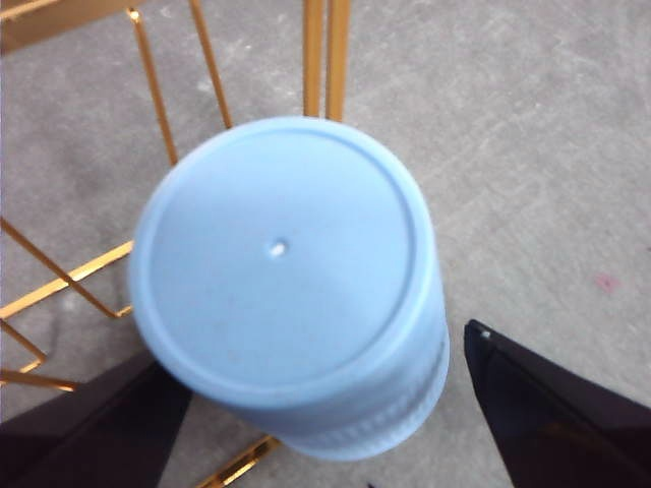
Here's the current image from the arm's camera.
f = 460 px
how far away is pixel (x=604, y=379) from the camera in this shot
Answer in a sentence.
Answer:
In this image, the depth of pixel (x=604, y=379) is roughly 22.2 centimeters.
how far away is pixel (x=231, y=437) from the camera in this shot
Answer in a sentence.
Answer:
In this image, the depth of pixel (x=231, y=437) is roughly 20.7 centimeters.
how far away is pixel (x=33, y=223) from the camera in this shot
Answer in a sentence.
Answer:
In this image, the depth of pixel (x=33, y=223) is roughly 25.6 centimeters.
how far away is pixel (x=194, y=120) from the camera in this shot
Answer in a sentence.
Answer:
In this image, the depth of pixel (x=194, y=120) is roughly 29.7 centimeters.
how far away is pixel (x=630, y=93) from the camera in this shot
Answer in a sentence.
Answer:
In this image, the depth of pixel (x=630, y=93) is roughly 31.9 centimeters.
